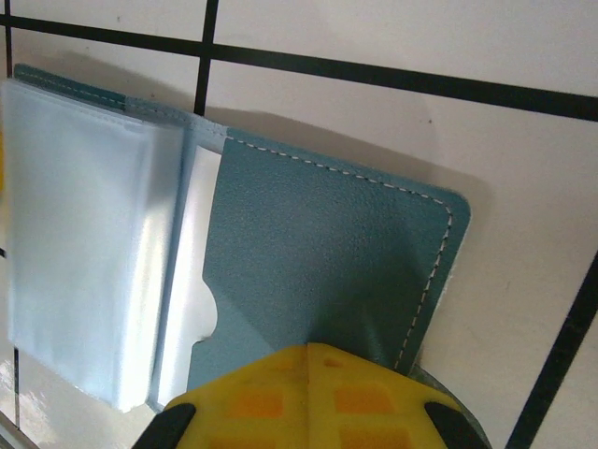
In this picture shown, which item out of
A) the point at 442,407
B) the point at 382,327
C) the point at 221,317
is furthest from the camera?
the point at 221,317

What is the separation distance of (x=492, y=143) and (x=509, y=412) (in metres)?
0.056

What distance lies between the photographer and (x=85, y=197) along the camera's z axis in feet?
0.359

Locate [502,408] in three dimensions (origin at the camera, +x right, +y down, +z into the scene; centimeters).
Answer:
(4.3, 3.8, 7.8)

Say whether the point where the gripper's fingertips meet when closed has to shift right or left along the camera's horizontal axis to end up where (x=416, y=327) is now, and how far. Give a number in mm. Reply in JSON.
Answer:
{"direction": "right", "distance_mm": 23}

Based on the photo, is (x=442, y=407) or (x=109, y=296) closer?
(x=442, y=407)

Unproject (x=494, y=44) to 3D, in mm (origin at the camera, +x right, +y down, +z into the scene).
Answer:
(36, -34, 68)

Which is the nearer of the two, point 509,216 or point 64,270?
point 509,216

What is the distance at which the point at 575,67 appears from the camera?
63 millimetres

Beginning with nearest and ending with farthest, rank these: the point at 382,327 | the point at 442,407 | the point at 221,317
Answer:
the point at 442,407 → the point at 382,327 → the point at 221,317

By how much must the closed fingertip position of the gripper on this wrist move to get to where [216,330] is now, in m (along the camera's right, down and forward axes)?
(-0.026, -0.005, 0.014)

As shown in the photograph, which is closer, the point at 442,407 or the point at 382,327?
the point at 442,407

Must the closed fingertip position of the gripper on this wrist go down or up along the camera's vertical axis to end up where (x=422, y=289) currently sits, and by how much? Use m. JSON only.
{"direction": "up", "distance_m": 0.022}

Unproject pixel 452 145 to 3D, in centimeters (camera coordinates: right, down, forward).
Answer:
(3.1, -1.7, 7.4)

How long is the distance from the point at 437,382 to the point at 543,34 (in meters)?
0.072

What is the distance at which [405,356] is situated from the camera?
3.22 inches

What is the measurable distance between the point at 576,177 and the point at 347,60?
0.051m

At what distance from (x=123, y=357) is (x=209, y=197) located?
0.197 ft

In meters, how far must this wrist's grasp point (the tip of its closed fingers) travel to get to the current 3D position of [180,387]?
0.053

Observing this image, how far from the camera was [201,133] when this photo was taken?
0.325 ft

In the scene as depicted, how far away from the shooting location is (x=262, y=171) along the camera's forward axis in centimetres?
9.0

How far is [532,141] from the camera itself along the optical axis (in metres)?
0.068

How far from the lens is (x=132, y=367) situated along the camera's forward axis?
118 millimetres

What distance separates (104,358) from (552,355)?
12.4 centimetres

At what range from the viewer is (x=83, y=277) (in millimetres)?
117

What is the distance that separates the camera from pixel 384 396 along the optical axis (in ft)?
0.220

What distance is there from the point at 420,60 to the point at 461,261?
0.042 metres
